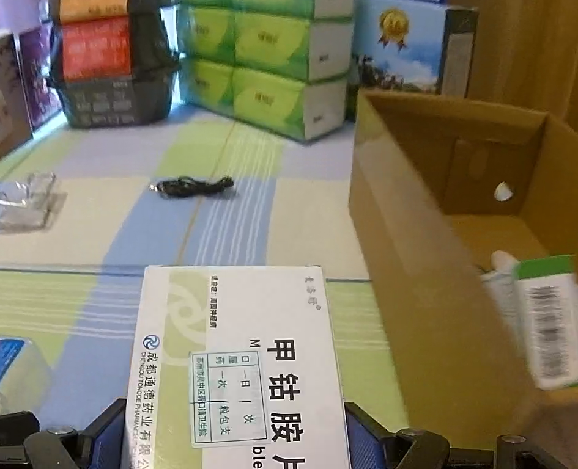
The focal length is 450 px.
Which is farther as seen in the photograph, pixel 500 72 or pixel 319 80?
pixel 500 72

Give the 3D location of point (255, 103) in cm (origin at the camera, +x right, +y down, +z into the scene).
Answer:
(-4.3, -18.4, 62.3)

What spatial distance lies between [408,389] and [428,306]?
6.4 centimetres

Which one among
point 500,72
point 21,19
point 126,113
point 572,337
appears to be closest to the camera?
point 572,337

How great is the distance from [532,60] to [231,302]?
2.638 feet

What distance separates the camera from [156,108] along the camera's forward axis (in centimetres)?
64.8

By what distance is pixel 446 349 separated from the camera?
21.5 cm

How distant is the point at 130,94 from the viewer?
24.03 inches

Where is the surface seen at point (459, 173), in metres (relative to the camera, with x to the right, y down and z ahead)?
(0.176, -0.066, 0.451)

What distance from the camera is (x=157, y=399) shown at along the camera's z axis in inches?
4.73

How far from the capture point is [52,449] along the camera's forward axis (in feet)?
0.245

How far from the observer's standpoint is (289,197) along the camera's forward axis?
0.490m

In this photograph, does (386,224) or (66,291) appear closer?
(386,224)

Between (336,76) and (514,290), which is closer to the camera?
(514,290)

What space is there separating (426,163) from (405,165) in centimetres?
18.3

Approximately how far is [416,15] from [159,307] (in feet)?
1.786

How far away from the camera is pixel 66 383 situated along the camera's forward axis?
277mm

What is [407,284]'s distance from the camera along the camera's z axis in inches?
10.96

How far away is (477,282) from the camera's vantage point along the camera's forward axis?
18.1cm

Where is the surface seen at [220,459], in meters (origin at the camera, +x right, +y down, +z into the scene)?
(-0.017, 0.059, 0.109)

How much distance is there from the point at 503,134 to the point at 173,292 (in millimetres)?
398

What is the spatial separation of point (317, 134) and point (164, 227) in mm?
272

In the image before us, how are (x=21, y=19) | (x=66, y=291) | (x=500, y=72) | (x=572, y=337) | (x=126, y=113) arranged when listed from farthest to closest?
(x=21, y=19) > (x=500, y=72) > (x=126, y=113) > (x=66, y=291) > (x=572, y=337)
